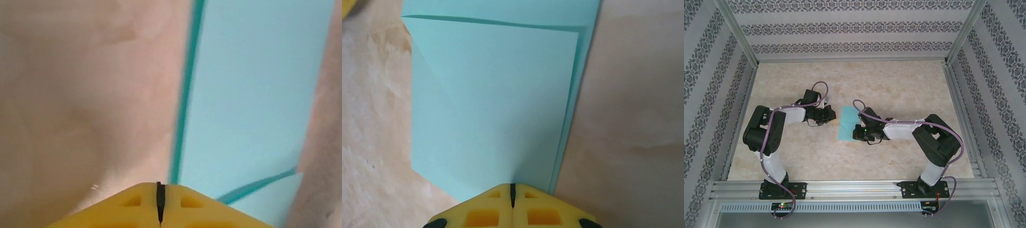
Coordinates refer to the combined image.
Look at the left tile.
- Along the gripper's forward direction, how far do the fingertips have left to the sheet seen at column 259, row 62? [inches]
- 2.4 in along the approach axis.
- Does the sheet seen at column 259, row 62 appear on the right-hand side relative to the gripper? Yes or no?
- Yes
